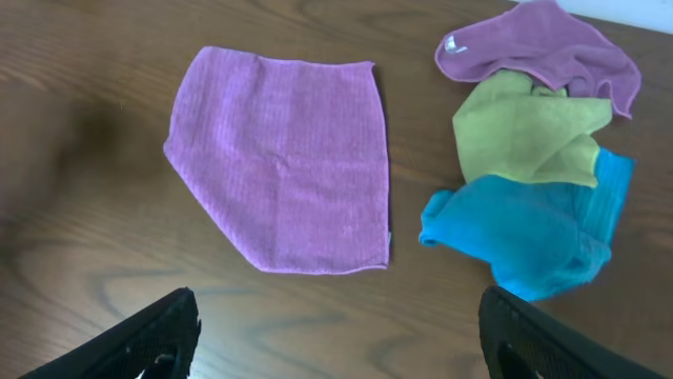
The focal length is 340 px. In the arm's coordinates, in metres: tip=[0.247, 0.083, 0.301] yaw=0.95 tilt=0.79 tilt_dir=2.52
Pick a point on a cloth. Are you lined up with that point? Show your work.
Cloth: at (274, 147)
Where the gripper would land if lowered vertically: (331, 316)
Offset right in the picture ≈ -0.078 m
Offset up in the picture ≈ 0.209 m
Picture right, in the arm's axes = (cos(yaw), sin(yaw)) = (cos(0.95), sin(0.95)) = (0.582, 0.813)
Picture up, in the arm's axes = (-sin(yaw), cos(yaw)) = (-0.813, 0.582)
Move = offset right × picture right + offset up × picture up = -0.078 × (0.582, 0.813) + 0.209 × (-0.813, 0.582) = (-0.215, 0.058) m
Goal = tip + move = (0.247, 0.083) + (-0.215, 0.058) = (0.032, 0.141) m
Length of the move = √((-0.215)² + 0.058²) = 0.223 m
Lined up (within 0.02 m)? 0.223 ≥ 0.02, so no
